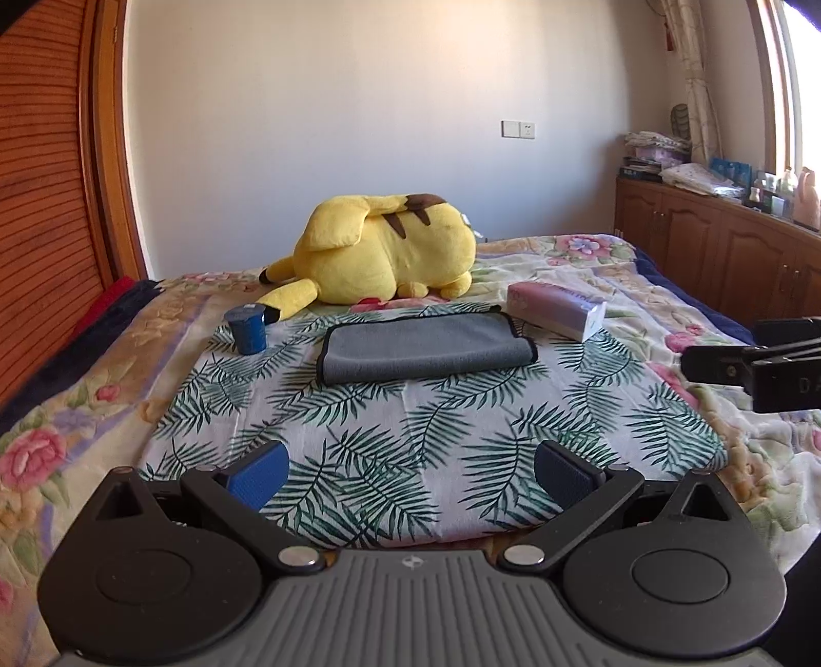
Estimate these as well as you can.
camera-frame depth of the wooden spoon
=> Wooden spoon not visible
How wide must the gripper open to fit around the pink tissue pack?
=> 7.3 cm
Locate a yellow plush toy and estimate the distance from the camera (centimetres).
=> (379,256), 72.9 cm
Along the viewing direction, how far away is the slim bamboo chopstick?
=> Can't see any slim bamboo chopstick
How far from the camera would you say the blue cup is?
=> 53.1 cm
